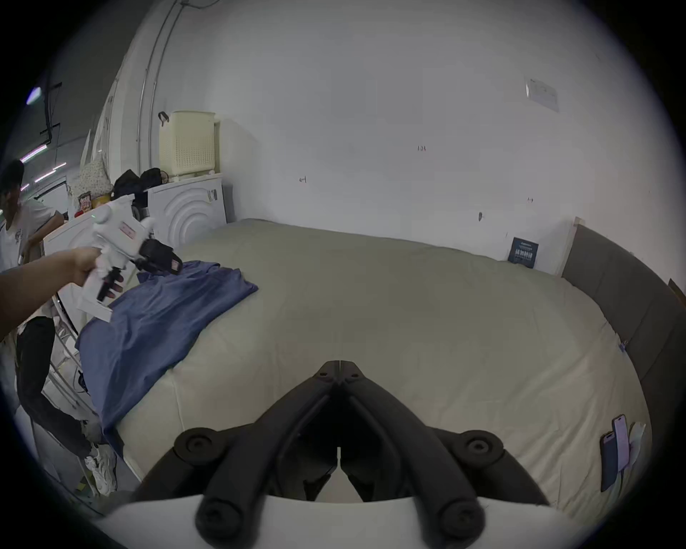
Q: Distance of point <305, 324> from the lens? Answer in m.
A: 0.415 meters
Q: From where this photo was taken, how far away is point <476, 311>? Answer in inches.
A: 18.0 inches
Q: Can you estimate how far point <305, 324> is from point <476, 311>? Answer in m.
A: 0.436 meters
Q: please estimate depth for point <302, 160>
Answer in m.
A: 1.029 meters
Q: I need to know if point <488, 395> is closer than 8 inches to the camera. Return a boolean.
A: false
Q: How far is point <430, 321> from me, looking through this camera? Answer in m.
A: 0.428 meters
